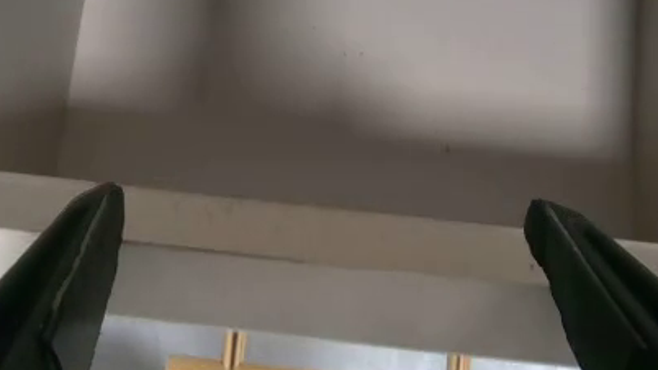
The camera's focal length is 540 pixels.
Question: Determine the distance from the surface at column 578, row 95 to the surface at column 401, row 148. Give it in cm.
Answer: A string stretched from the surface at column 578, row 95 to the surface at column 401, row 148 would measure 10.7 centimeters.

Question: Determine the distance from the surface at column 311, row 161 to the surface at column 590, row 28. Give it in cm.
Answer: A string stretched from the surface at column 311, row 161 to the surface at column 590, row 28 would measure 18.1 centimeters.

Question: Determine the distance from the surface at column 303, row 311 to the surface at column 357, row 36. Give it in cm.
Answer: A string stretched from the surface at column 303, row 311 to the surface at column 357, row 36 would measure 22.0 centimeters.

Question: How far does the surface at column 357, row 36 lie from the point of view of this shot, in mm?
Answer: The surface at column 357, row 36 has a depth from the camera of 318 millimeters.

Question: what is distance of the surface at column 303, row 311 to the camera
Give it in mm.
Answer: The camera is separated from the surface at column 303, row 311 by 133 millimeters.

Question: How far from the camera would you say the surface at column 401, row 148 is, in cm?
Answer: In camera coordinates, the surface at column 401, row 148 has a depth of 30.7 centimeters.

